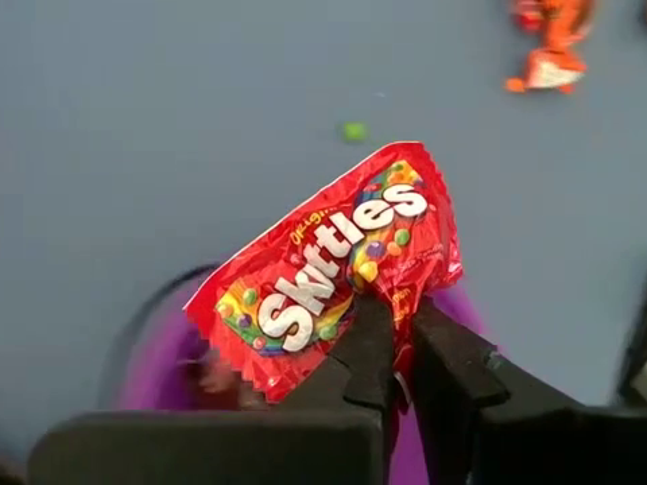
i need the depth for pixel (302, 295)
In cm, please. Approx. 11 cm
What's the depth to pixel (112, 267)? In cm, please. Approx. 27 cm
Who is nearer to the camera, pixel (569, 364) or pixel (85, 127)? Pixel (85, 127)
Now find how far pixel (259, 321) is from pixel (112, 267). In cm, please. Approx. 19 cm
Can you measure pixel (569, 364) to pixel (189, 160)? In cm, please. Approx. 37 cm
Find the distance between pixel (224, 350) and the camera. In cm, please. Approx. 11 cm
